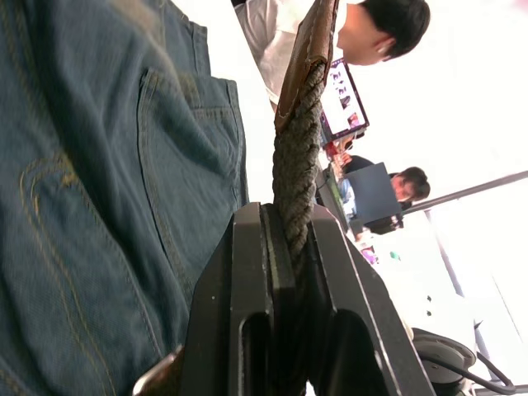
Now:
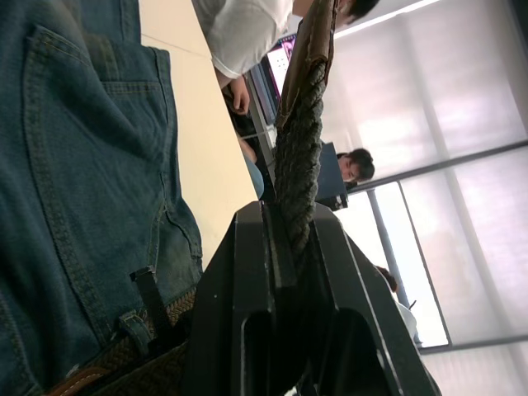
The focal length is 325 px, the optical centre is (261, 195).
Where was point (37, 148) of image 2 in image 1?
[147, 165]
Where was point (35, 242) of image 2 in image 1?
[150, 241]
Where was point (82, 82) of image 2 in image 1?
[177, 111]
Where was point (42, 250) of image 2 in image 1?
[156, 249]
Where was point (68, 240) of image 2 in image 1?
[171, 243]
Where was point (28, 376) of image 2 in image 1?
[155, 350]
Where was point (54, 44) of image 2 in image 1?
[159, 82]
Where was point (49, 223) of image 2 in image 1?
[157, 228]
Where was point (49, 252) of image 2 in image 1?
[160, 250]
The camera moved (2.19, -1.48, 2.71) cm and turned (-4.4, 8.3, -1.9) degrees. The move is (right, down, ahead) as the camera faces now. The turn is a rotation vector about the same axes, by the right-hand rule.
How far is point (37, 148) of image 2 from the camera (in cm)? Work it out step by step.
In image 1: (147, 165)
Lens distortion: small
Corrected for the turn = (147, 165) rotated by (4.4, -8.3, 1.9) degrees = (91, 132)
Disparity in x = 91 - 37 = 54 px
Pixels from centre = 91 - 261 = -170 px
Depth = (focal length * move right - pixels from centre * move ahead) / disparity = (325 * 2.19 - (-170) * 2.71) / 54 = (711.75 - (-460.7)) / 54 = 1172.45 / 54 = 21.7 cm
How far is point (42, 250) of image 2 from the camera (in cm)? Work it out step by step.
In image 1: (156, 249)
Lens distortion: small
Corrected for the turn = (156, 249) rotated by (4.4, -8.3, 1.9) degrees = (101, 222)
Disparity in x = 101 - 42 = 59 px
Pixels from centre = 101 - 261 = -160 px
Depth = (focal length * move right - pixels from centre * move ahead) / disparity = (325 * 2.19 - (-160) * 2.71) / 59 = (711.75 - (-433.6)) / 59 = 1145.35 / 59 = 19.4 cm
